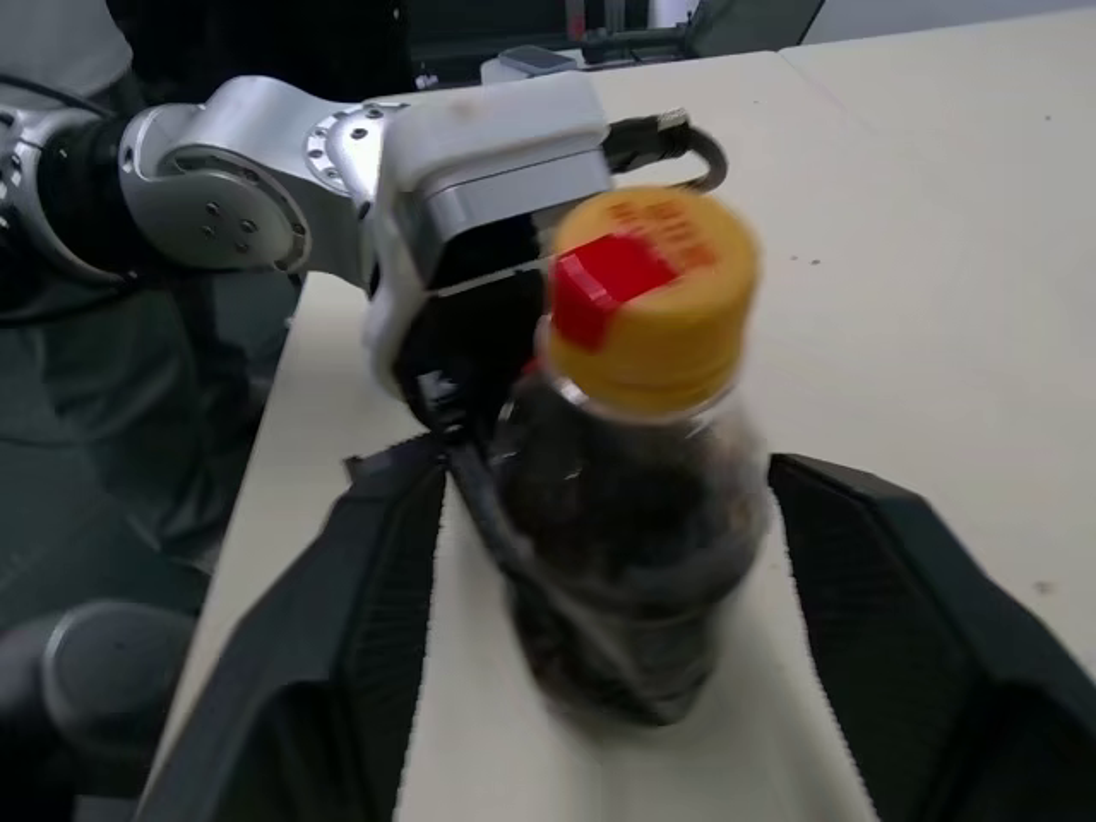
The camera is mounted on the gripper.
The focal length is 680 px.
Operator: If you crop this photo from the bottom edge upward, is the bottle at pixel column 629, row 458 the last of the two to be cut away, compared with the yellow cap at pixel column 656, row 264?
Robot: no
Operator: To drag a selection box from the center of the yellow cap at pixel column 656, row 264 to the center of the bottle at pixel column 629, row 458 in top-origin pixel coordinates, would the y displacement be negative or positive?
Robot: positive
